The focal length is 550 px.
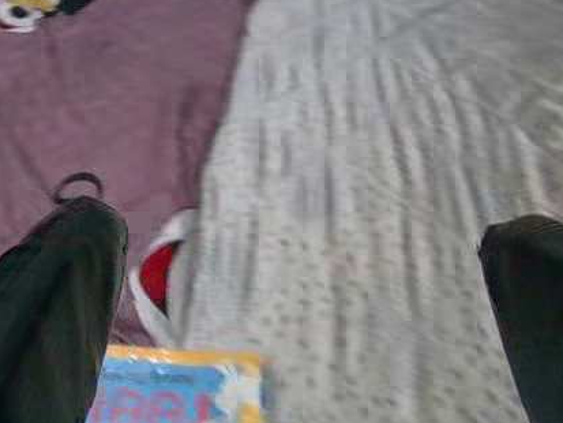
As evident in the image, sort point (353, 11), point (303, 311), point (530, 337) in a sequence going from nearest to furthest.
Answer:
point (530, 337)
point (303, 311)
point (353, 11)

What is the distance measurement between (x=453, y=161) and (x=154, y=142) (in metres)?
0.30

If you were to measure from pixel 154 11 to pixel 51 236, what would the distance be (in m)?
0.67

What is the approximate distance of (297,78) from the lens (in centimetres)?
65.4

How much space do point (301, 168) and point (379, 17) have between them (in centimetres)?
31.7

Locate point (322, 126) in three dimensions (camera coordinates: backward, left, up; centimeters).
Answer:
(-60.0, -4.4, 9.1)

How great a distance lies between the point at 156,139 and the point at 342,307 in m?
0.23

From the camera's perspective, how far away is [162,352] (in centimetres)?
39.4

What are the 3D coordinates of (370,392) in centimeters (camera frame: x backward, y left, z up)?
(-41.2, -6.5, -13.2)

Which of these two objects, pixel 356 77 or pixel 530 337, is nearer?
pixel 530 337

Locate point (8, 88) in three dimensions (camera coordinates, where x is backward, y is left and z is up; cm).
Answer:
(-58.3, 29.2, 13.2)

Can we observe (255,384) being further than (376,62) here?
No

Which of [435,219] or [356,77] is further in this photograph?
[356,77]

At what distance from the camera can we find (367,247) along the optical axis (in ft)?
1.63

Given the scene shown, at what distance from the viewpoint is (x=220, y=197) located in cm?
52.4

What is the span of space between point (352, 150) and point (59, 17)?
0.40 metres

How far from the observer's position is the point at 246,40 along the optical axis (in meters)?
0.70

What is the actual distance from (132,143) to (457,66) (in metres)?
0.41

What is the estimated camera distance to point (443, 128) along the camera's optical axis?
612 mm

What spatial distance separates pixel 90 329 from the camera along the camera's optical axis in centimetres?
8.2

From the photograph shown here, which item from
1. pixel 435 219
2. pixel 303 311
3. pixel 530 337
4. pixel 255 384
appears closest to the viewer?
pixel 530 337

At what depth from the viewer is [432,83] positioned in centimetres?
66.4

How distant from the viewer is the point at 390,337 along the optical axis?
0.44 meters
